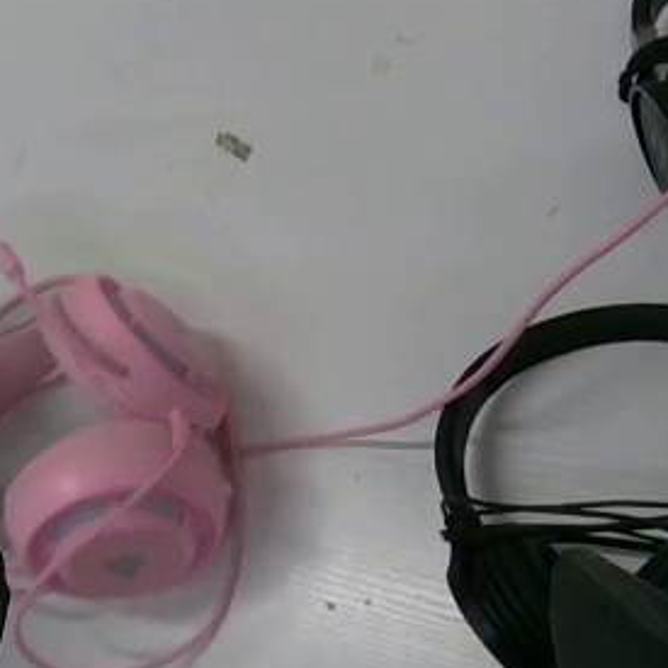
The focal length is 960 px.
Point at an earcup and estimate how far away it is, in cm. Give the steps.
Location: (139, 552)
Opposite edges: (6, 508), (227, 508)
Span in the image = 227 - 6 = 221 px
Real span: about 10.1 cm
Depth = focal length * real span / span in the image = 960 * 10.1 / 221 = 43.9 cm
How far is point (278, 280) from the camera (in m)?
0.53
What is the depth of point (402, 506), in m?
0.46
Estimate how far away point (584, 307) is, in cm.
44.8
